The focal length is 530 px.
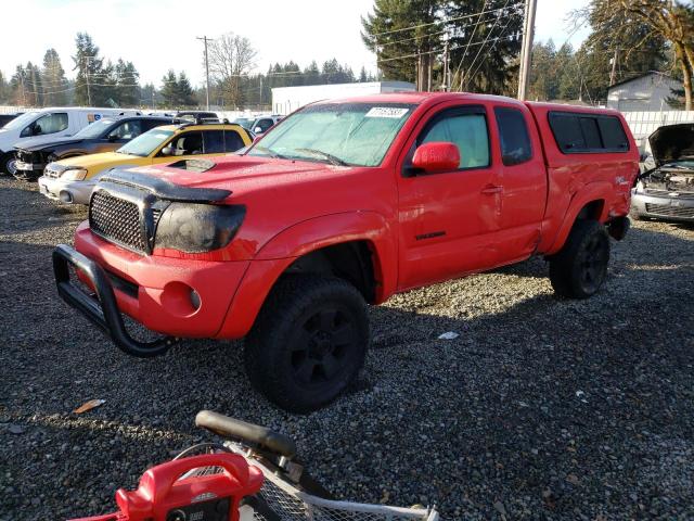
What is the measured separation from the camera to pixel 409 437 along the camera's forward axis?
9.87ft

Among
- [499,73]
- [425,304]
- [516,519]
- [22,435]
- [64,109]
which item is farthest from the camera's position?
[499,73]

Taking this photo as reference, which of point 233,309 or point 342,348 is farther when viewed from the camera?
point 342,348

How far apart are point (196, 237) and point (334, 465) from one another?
1376 millimetres

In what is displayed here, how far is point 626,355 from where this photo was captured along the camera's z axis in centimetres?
419

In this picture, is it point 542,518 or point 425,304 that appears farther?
point 425,304

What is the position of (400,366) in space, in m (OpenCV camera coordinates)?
(0.39, 0.77, 3.88)

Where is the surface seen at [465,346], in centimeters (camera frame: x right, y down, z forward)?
(95, 69, 426)

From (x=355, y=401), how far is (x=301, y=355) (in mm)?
509

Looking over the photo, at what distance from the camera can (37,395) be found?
3.33m

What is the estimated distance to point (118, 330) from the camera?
9.19 ft

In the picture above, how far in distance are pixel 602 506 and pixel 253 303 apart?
1.96 meters

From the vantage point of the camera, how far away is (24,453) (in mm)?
2760

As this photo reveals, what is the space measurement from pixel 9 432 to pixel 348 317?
1984 mm

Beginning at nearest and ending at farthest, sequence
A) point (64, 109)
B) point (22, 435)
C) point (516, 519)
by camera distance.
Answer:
point (516, 519) → point (22, 435) → point (64, 109)

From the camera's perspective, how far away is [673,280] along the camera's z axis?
20.6ft

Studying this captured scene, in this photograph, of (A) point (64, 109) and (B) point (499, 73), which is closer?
(A) point (64, 109)

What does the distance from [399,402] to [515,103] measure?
2749 millimetres

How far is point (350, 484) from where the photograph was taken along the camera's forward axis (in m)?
2.64

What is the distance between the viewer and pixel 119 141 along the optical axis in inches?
461

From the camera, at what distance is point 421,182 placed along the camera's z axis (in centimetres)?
354

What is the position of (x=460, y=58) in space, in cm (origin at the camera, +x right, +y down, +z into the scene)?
(888, -1585, 4184)

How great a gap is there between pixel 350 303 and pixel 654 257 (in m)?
6.07
